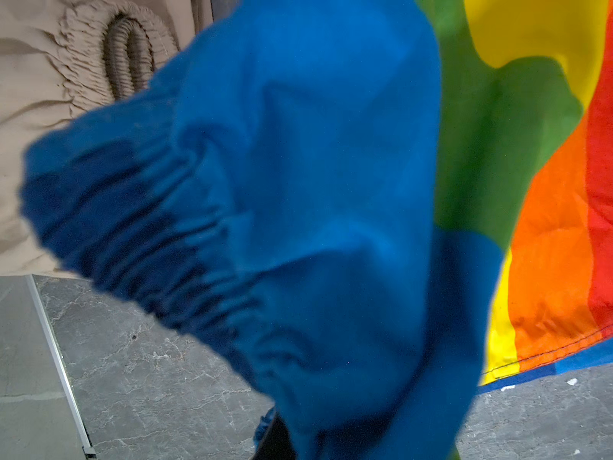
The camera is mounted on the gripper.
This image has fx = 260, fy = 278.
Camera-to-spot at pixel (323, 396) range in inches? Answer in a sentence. Seen from the camera, the spot at pixel (323, 396) lies at a depth of 2.9 in.
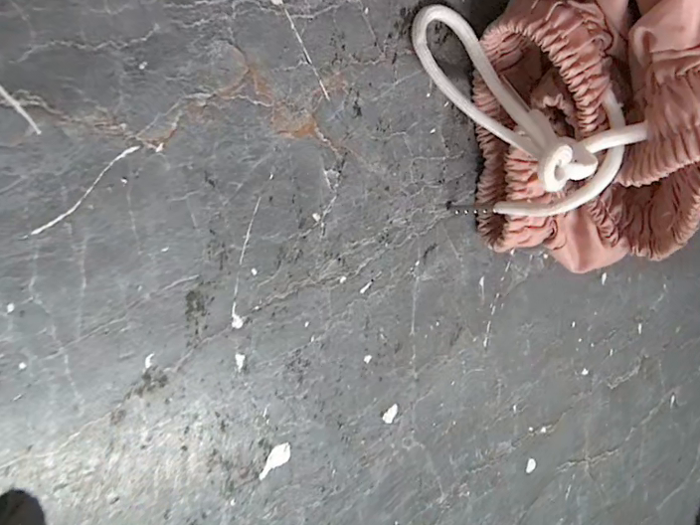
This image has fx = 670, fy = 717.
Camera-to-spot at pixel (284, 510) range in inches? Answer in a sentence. Seen from the camera, the spot at pixel (284, 510) lies at a depth of 9.6 in.
